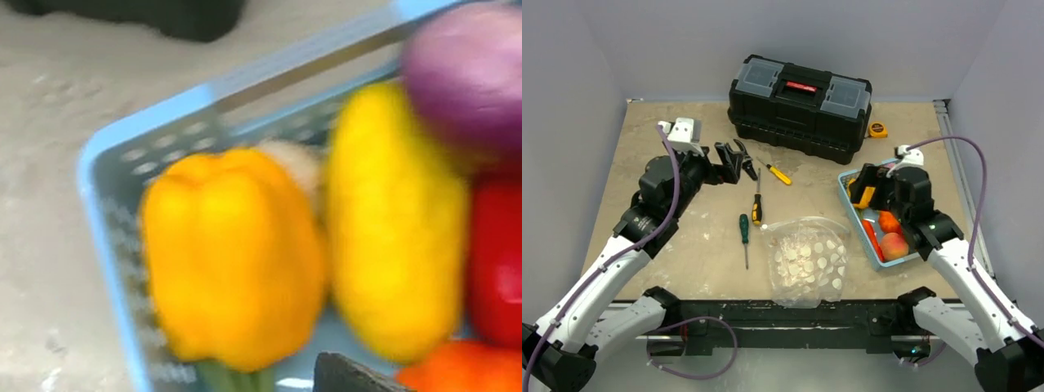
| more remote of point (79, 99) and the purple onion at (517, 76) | point (79, 99) |
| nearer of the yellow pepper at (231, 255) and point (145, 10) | yellow pepper at (231, 255) |
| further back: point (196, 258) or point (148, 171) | point (148, 171) |
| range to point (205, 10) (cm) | 33.9 |
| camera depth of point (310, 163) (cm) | 29.8 |
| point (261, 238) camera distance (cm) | 24.2 |
